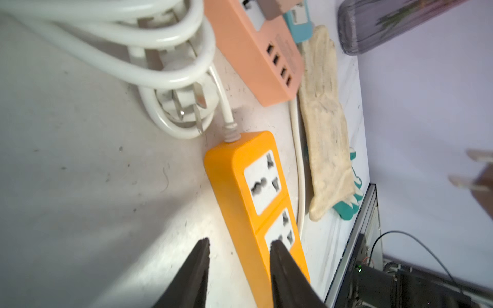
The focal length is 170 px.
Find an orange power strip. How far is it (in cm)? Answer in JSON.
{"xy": [227, 173], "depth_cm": 11.1}
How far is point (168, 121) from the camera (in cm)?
10.1
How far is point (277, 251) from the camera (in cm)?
8.5
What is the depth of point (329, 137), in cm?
25.6
